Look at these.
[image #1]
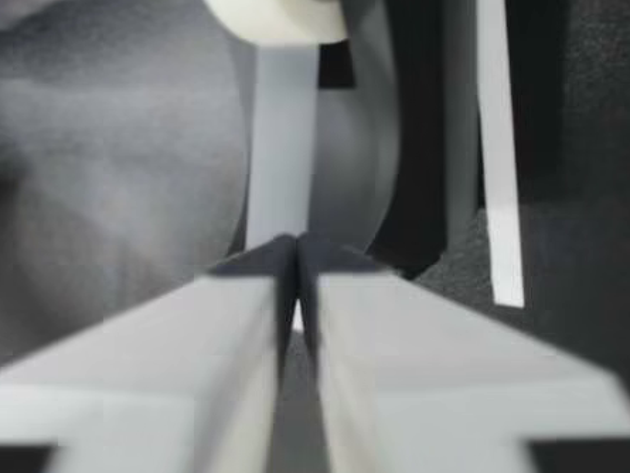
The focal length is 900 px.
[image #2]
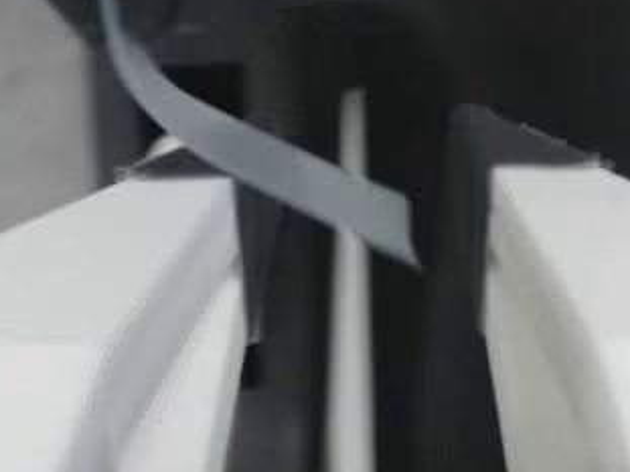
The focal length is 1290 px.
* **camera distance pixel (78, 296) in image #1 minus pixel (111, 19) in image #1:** 7.4 centimetres
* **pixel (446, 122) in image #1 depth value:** 21.9 centimetres
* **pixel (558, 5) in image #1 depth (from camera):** 21.3 centimetres
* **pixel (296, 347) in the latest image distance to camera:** 30.6 centimetres
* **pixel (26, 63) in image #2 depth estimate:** 37.1 centimetres
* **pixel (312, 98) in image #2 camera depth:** 30.8 centimetres
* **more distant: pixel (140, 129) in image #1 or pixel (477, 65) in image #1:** Pixel (140, 129) in image #1
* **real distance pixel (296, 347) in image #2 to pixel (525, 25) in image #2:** 10.7 centimetres
